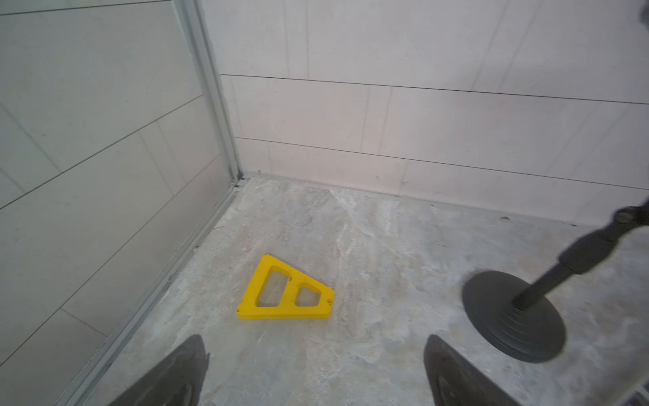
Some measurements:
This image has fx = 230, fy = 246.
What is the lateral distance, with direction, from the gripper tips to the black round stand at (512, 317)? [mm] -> I'd say 253 mm to the right.
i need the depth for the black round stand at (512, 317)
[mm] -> 290 mm.
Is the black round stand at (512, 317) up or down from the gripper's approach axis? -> Go down.
